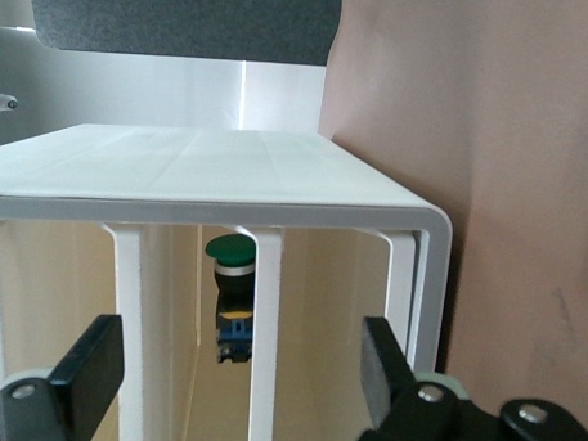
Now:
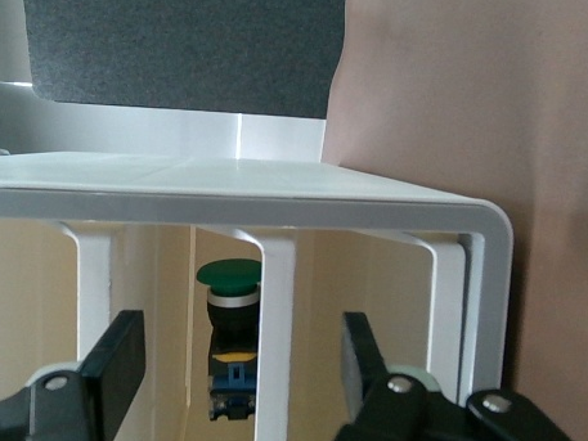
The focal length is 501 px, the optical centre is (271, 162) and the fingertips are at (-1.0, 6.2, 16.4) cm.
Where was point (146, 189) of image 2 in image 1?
[163, 197]
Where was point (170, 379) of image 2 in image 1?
[184, 327]
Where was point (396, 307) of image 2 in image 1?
[364, 281]
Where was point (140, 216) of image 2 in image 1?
[160, 218]
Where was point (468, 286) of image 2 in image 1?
[417, 269]
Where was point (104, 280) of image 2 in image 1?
[136, 265]
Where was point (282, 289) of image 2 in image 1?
[272, 272]
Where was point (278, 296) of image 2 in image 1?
[269, 278]
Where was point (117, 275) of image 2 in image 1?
[145, 258]
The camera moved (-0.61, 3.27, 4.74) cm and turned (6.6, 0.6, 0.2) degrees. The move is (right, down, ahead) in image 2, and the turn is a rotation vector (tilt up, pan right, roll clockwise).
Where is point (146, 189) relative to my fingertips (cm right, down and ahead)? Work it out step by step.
In image 1: (163, 197)
Lens distortion: small
With the camera's turn undone = (163, 197) rotated by (-6.6, -0.6, -0.2) degrees = (156, 256)
Parallax in y = 256 − 189 = 67 px
Pixels from centre = 256 − 162 = 94 px
Depth = (focal length × move down − pixels from centre × move ahead) ÷ parallax = (501 × 3.27 − 94 × 4.74) ÷ 67 = (1638.27 − 445.56) ÷ 67 = 1192.71 ÷ 67 = 17.8 cm
Right of the camera = (x − centre x) × depth ÷ focal length = (146 − 271) × 17.8 ÷ 501 = -4.4 cm
Down from the camera = (y − centre y) × depth ÷ focal length = (189 − 162) × 17.8 ÷ 501 = 1.0 cm
From the fingertips = (right, down, depth) − fingertips = (-4.4, 1.0, 17.8) − (-1.0, 6.2, 16.4) = (-3.4, -5.2, 1.4) cm
Between the fingers? no
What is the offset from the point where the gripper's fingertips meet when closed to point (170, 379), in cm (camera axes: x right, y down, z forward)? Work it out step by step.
In image 1: (184, 327)
Lens distortion: small, but the point shifts too little to triangulate reliably
Depth ≈ 34.4 cm
Right of the camera ≈ -7.0 cm
Down from the camera ≈ 15.1 cm
From the fingertips = (right, down, depth) − fingertips = (-7.0, 15.1, 34.4) − (-1.0, 6.2, 16.4) = (-6.0, 8.9, 18.0) cm
Between the fingers? no
